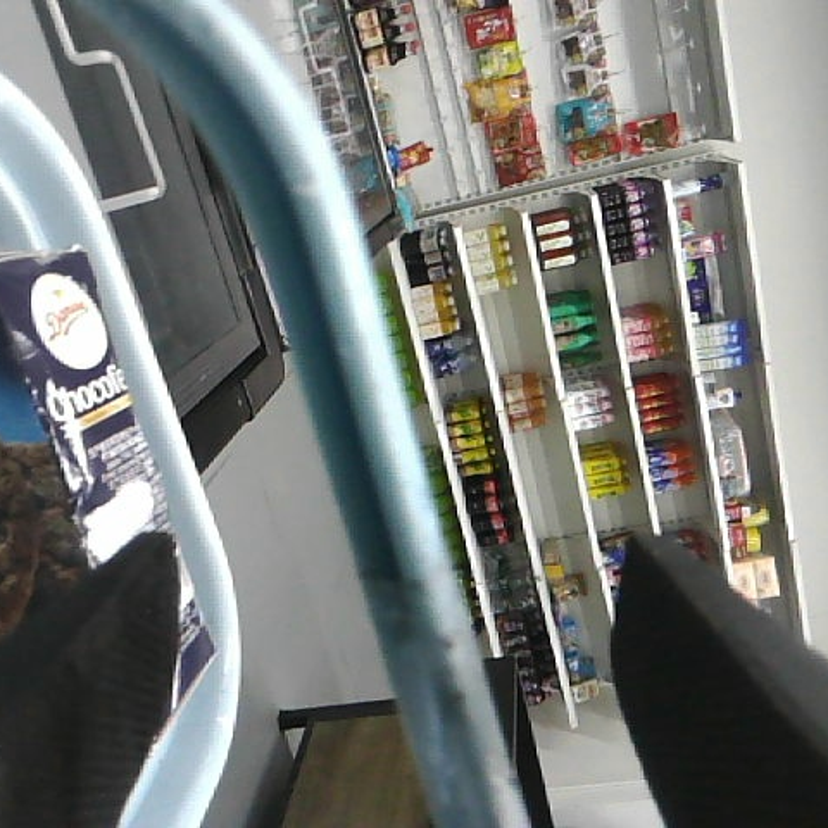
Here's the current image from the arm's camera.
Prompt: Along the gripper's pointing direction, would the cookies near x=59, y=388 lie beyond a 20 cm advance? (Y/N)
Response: N

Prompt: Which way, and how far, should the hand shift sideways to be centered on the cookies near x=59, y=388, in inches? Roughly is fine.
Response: 3 in to the left or so.

